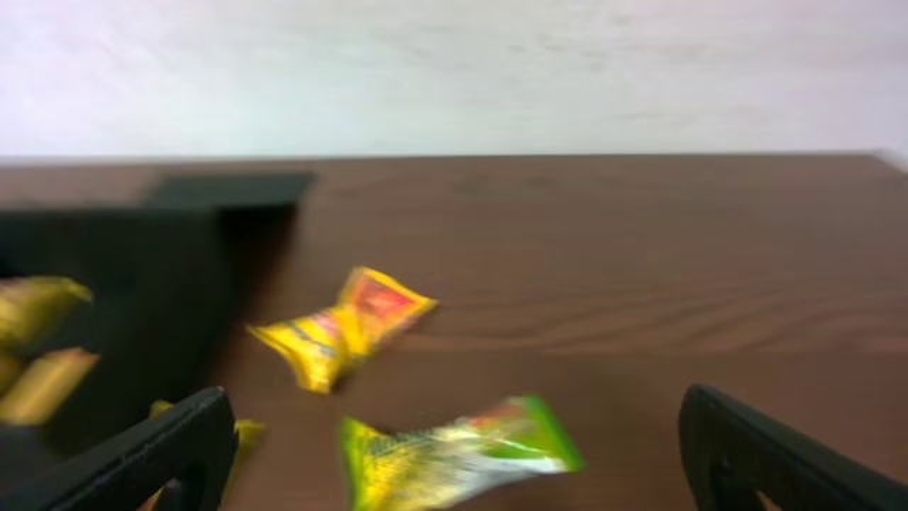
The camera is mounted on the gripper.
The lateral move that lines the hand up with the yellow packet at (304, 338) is 9.4 centimetres left.
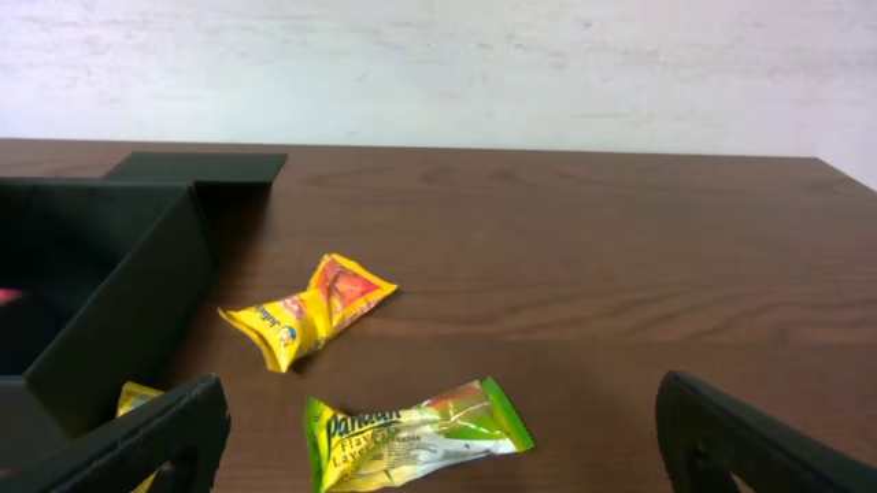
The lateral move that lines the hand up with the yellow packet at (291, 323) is 9.4 centimetres left.
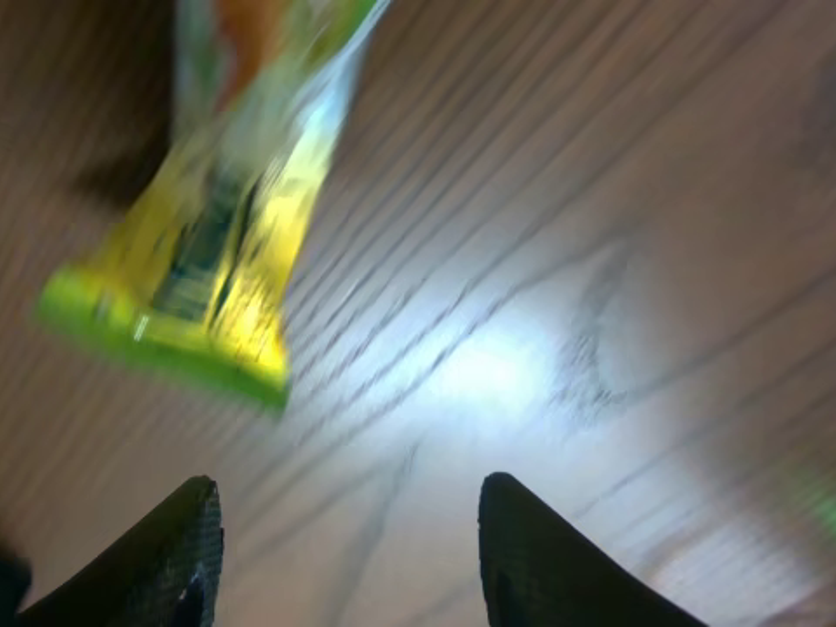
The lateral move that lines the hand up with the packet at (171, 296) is 3.3 centimetres left.
